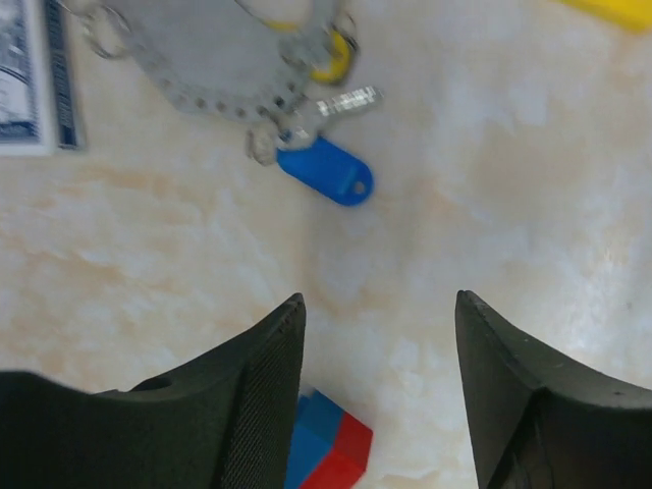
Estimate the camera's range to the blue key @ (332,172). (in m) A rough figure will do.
Around 0.20 m
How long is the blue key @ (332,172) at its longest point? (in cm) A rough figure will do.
Around 4 cm
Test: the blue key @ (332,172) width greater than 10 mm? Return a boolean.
True
